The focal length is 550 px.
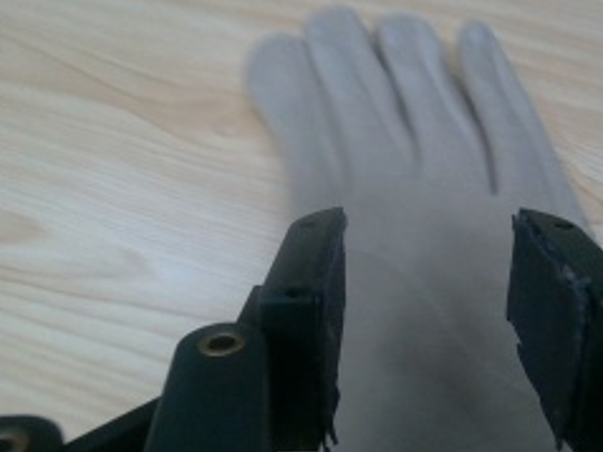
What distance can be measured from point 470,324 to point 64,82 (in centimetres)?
17.0

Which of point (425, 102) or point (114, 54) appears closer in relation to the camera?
point (425, 102)

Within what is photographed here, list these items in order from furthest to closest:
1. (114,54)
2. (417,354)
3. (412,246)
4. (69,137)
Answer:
(114,54) → (69,137) → (412,246) → (417,354)

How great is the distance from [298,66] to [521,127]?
0.08 meters

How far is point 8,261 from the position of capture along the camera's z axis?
6.76 inches

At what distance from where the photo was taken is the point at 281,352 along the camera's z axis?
7.3 centimetres

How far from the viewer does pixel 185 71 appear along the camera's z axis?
0.683ft

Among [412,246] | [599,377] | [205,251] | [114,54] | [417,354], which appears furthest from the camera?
[114,54]

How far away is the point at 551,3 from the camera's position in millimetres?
212

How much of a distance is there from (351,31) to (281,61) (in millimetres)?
30

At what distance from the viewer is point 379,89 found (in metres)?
0.19

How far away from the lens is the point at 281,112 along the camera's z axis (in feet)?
0.62

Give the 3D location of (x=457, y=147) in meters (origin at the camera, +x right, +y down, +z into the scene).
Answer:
(0.048, -0.024, 0.164)

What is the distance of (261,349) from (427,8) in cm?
18.8

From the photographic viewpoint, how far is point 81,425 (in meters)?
0.14

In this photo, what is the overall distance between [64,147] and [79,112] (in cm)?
1.6

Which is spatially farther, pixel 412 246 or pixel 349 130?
pixel 349 130

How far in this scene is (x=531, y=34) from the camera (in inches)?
8.03

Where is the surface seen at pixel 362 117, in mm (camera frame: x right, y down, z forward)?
(21, -36, 182)

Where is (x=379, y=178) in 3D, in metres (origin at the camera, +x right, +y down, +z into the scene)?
(0.024, -0.015, 0.165)

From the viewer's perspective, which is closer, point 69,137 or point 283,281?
point 283,281

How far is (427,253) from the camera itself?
13.5cm

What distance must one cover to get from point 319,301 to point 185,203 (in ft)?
0.37
